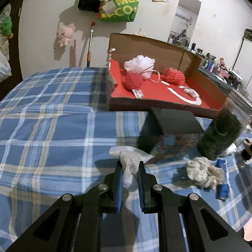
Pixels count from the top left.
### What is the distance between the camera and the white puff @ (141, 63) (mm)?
That's 319 millimetres.

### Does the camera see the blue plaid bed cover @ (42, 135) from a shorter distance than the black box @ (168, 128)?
no

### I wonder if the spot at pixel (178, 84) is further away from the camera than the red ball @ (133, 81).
yes

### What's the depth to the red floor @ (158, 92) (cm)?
About 30.4 centimetres from the camera.

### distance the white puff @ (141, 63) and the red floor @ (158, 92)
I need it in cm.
Close to 10.9 centimetres.

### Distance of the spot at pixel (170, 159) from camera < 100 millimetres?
no

